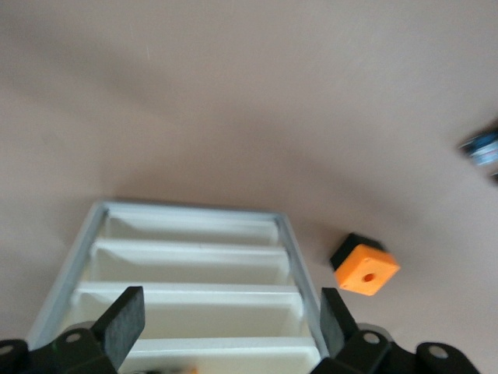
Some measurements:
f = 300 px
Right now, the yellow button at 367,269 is 391 millimeters from the gripper tips.
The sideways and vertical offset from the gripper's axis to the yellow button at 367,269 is 200 millimeters right and 96 millimeters down.
